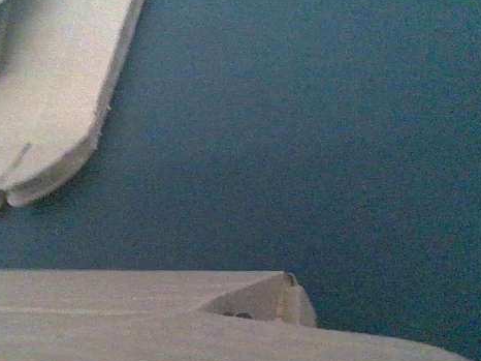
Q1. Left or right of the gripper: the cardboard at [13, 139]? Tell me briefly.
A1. Left.

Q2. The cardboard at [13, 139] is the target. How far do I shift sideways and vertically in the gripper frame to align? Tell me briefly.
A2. Shift 0.158 metres to the left and 0.030 metres down.

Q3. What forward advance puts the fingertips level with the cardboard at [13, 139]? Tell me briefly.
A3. The cardboard at [13, 139]: 0.236 metres.

